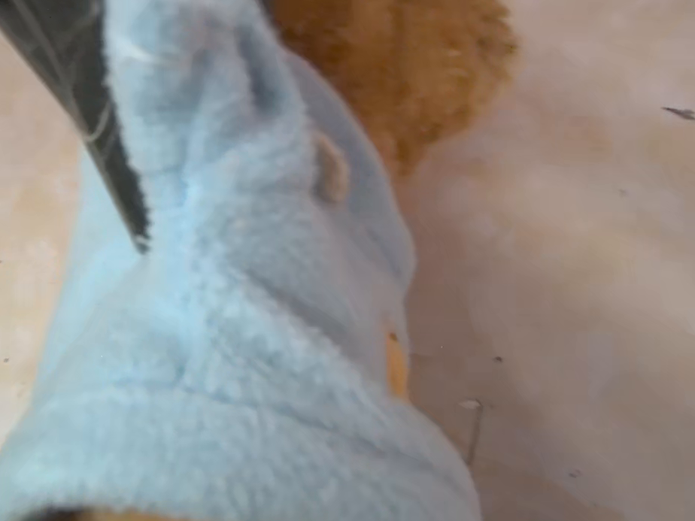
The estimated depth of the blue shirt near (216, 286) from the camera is 0.061 m.
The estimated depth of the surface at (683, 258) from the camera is 0.247 m.
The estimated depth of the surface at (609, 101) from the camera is 0.297 m.
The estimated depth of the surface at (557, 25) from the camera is 0.331 m.
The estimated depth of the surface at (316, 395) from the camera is 0.065 m.
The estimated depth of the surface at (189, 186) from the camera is 0.058 m.
